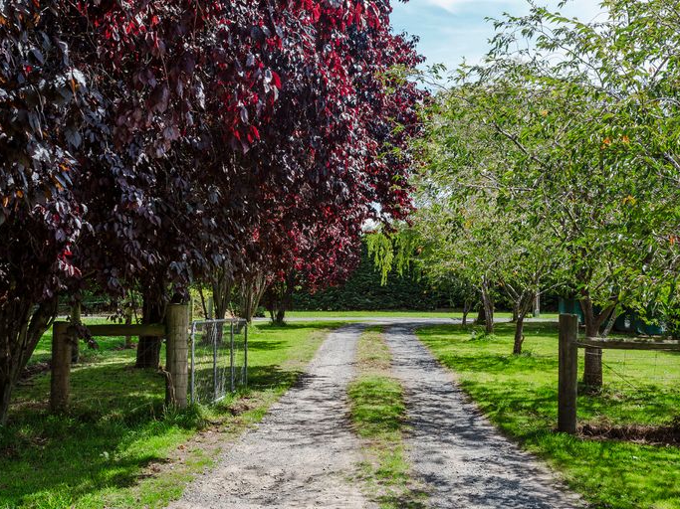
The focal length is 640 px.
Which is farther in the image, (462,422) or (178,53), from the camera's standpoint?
(462,422)

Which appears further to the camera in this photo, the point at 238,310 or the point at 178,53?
the point at 238,310

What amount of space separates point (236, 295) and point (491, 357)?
14.6m

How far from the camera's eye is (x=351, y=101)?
29.2 feet

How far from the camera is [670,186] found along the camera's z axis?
5.77 m

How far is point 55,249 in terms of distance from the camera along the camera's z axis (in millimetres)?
5878

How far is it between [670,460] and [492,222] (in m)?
4.88

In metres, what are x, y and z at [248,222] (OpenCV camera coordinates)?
(-1.26, -0.45, 8.85)

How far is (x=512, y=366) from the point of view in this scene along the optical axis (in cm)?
1476

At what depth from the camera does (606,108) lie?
19.1 ft

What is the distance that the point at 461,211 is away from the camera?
9.44m

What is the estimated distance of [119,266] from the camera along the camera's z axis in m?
6.59

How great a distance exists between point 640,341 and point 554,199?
2.39m

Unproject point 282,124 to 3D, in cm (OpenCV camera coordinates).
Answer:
(-70, -157, 774)

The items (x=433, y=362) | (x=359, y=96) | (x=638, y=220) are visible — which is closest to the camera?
(x=638, y=220)

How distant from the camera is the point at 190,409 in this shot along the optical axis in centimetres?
842

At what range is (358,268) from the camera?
44.7 meters

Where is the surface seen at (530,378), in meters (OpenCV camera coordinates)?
(3.81, 2.48, 12.83)

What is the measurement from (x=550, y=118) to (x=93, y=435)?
6.21 m

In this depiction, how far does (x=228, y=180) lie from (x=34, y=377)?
783 cm

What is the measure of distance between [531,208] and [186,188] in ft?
12.7

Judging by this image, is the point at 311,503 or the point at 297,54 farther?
the point at 297,54

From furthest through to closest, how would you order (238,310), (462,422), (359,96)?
1. (238,310)
2. (359,96)
3. (462,422)
